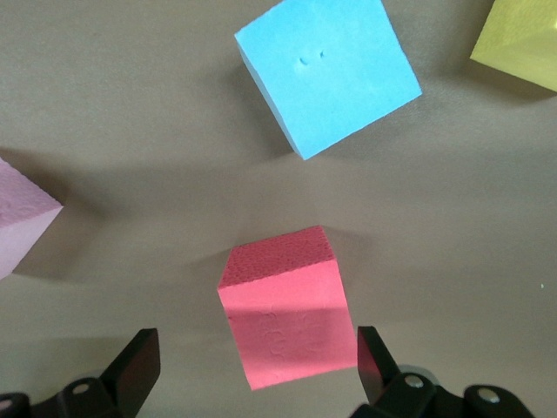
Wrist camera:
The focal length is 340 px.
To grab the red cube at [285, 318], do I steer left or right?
Right

